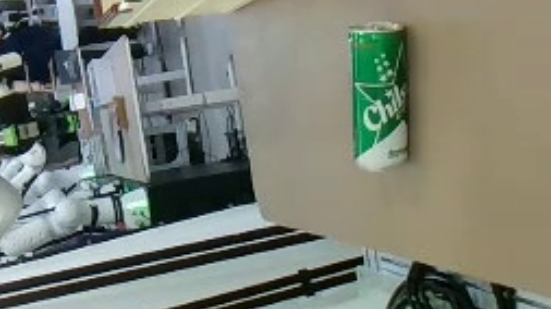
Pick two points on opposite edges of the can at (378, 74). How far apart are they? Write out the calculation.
Real span ≈ 13.7 cm
Opposite edges: (376, 22), (383, 168)
Span in the image = sqrt((383 - 376)^2 + (168 - 22)^2) = 146 px
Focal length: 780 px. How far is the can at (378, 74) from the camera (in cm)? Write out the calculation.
Distance from the camera = focal length * real span / span in the image = 780 * 13.7 / 146 = 73.2 cm
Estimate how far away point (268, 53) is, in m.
1.043
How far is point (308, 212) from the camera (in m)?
1.028
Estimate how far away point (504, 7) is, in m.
0.558
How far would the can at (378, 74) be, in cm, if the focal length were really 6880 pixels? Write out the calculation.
Distance from the camera = focal length * real span / span in the image = 6880 * 13.7 / 146 = 645.6 cm
